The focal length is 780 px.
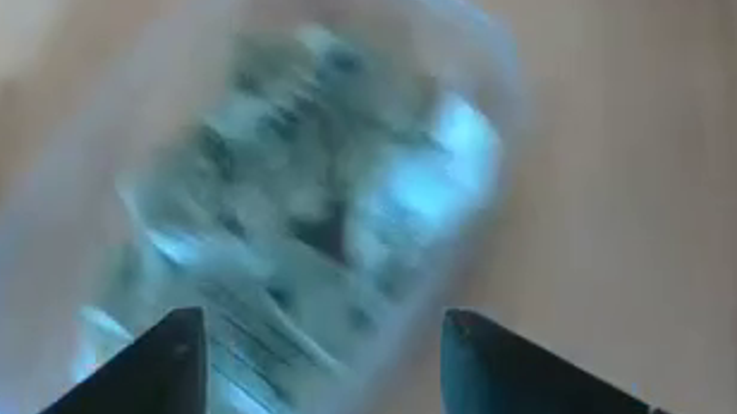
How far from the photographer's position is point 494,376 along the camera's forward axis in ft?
0.29

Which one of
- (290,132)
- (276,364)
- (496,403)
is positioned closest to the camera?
(496,403)

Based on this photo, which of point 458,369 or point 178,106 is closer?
point 458,369

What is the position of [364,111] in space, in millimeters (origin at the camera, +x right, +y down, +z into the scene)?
(-2, -26, 215)

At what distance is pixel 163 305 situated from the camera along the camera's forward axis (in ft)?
0.62

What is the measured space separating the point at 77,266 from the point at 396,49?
0.380 feet

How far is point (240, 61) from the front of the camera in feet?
0.71

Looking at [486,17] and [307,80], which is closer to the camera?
[307,80]

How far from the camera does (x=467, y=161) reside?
164 millimetres

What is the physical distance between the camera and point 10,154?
0.25 metres

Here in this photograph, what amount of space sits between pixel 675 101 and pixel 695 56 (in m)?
0.01

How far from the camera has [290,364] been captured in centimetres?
18.1

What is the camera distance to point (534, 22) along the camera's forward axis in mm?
236

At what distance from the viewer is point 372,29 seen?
0.804 feet

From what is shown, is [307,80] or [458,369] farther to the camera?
[307,80]

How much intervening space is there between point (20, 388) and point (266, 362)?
2.70 inches

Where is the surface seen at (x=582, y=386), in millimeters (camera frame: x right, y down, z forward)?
(22, 19, 84)

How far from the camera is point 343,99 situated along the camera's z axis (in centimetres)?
21.7

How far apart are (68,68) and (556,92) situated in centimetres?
16.0

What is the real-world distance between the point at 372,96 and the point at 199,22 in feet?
0.24

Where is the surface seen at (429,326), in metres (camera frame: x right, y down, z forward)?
(0.015, 0.031, 0.202)

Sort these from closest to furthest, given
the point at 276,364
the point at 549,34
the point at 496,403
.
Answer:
the point at 496,403 < the point at 276,364 < the point at 549,34

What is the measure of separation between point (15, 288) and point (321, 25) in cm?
12.4
